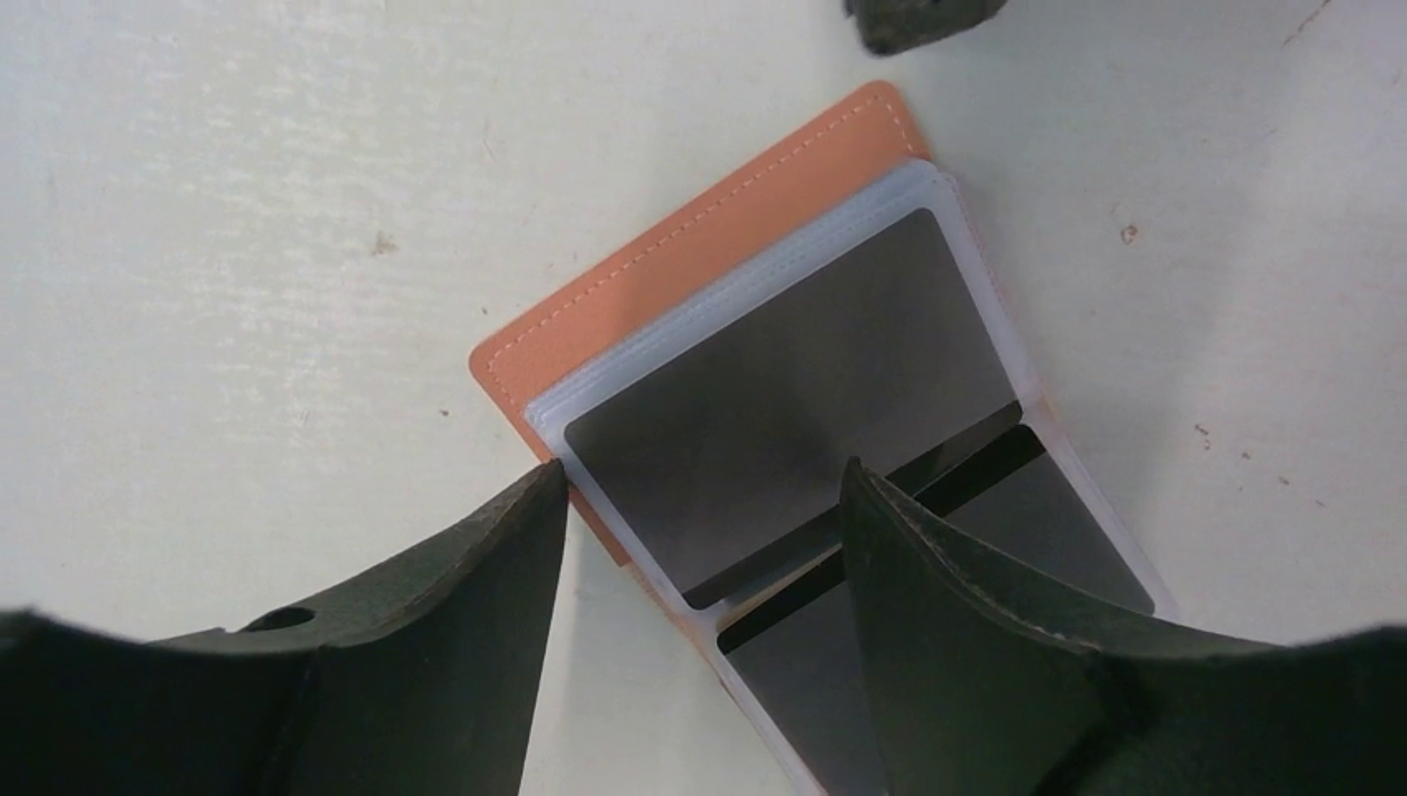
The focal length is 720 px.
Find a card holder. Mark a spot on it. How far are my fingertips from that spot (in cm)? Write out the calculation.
Where the fingertips would meet: pixel (702, 479), depth ~ 14.9 cm
Card holder: pixel (778, 344), depth ~ 14.2 cm
Ahead = object depth - fingertip depth = 14.2 - 14.9 = -0.7 cm
Right of the fingertips ~ 1.5 cm
Down from the fingertips ~ -2.8 cm
Total distance = sqrt(ahead**2 + right**2 + down**2) = sqrt((-0.7)**2 + 1.5**2 + (-2.8)**2) = 3.3 cm
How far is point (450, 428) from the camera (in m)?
0.154
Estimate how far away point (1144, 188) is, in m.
0.159
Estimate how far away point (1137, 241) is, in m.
0.162
